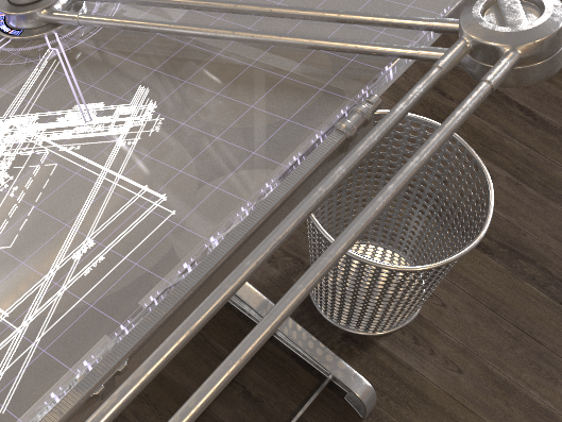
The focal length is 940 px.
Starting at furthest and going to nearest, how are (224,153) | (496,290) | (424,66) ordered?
(424,66)
(496,290)
(224,153)

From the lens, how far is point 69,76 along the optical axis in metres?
1.24

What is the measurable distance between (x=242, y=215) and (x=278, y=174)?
6 cm

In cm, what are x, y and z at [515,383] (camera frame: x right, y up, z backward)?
(47, -34, -192)

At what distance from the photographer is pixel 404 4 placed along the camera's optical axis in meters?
1.22

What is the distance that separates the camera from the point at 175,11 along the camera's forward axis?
131 centimetres

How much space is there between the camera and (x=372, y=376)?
190 centimetres

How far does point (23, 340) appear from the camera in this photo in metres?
0.92

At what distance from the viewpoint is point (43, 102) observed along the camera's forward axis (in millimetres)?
1210

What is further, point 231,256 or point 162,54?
point 162,54

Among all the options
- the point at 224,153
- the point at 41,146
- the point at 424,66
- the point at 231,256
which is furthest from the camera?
the point at 424,66

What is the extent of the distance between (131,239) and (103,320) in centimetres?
11

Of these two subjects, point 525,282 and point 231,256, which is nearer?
point 231,256

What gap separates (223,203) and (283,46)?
0.88ft

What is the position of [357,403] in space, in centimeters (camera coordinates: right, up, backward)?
(15, -37, -186)

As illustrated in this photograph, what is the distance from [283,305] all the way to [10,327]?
30cm

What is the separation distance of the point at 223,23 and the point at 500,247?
1054mm

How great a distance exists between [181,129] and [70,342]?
0.32m

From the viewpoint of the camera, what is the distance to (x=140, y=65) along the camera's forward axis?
1.23 metres

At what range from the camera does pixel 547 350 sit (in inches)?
77.3

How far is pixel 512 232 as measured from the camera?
2118 millimetres

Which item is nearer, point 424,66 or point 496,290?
point 496,290

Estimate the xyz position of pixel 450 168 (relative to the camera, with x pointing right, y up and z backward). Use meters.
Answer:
(0.40, 0.10, -2.20)
